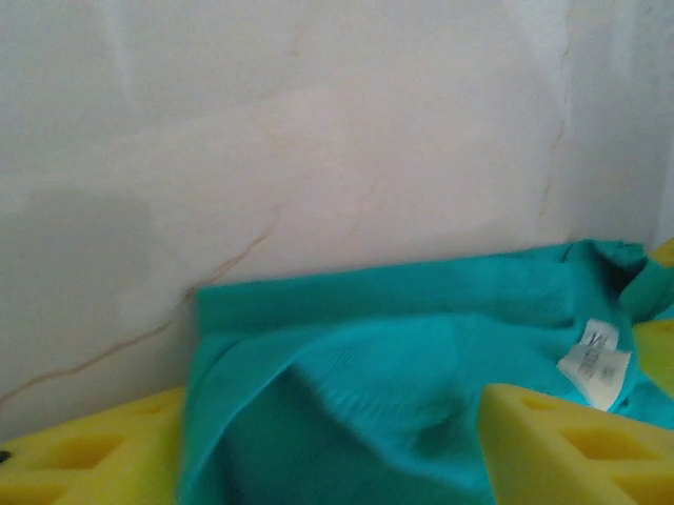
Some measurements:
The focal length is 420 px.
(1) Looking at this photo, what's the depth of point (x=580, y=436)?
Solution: 7 centimeters
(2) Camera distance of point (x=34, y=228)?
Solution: 8 centimeters
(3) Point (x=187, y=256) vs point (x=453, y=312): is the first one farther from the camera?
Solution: nope
